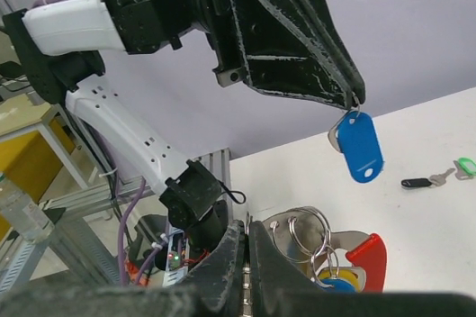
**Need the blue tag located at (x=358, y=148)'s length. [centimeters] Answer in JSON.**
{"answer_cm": 3.9}

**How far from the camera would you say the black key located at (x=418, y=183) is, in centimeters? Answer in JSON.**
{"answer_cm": 56.8}

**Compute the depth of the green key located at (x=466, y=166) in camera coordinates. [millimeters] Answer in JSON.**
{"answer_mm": 570}

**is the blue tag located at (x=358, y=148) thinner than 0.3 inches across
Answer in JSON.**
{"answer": false}

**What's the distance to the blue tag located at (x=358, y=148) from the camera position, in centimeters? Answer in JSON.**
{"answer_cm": 18.9}

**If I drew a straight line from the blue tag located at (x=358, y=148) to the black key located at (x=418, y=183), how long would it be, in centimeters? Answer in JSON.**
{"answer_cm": 43.7}

